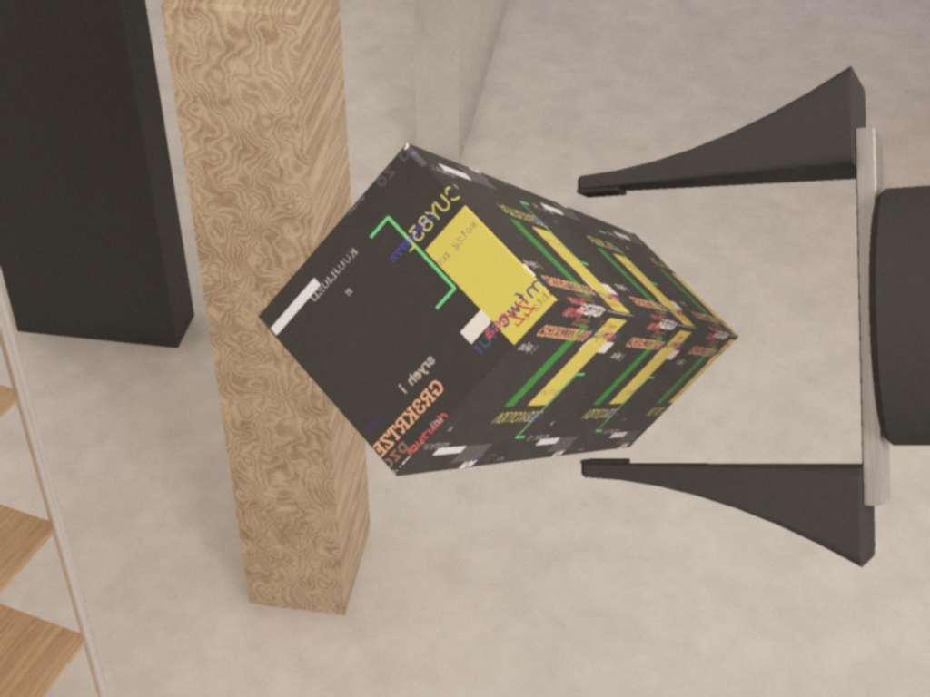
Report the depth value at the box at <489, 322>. About 353 mm.
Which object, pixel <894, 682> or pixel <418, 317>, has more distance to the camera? Pixel <894, 682>.
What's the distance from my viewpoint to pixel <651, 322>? About 432 mm.
